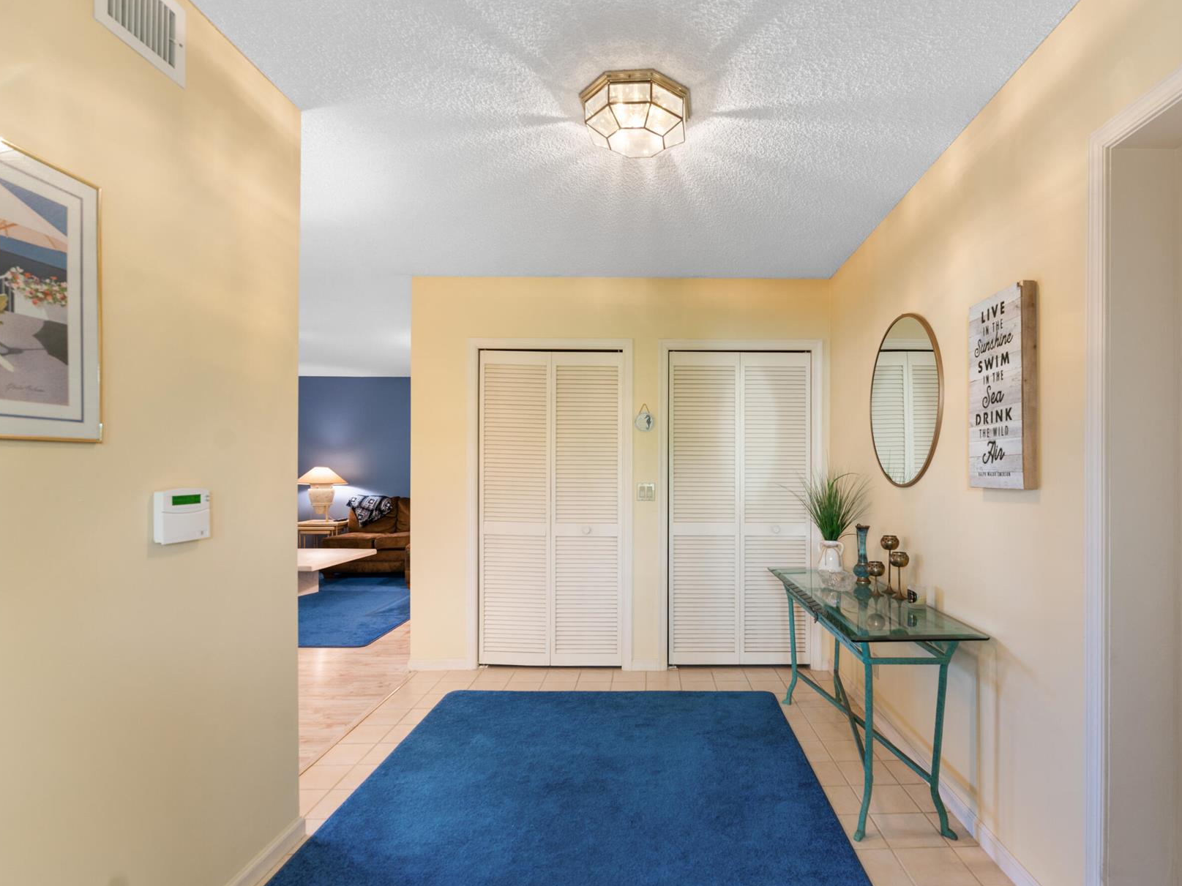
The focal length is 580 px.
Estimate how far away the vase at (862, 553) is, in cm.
280.4
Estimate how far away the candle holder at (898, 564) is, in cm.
251.5
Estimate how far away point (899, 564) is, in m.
2.476
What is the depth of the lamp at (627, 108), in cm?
193.5
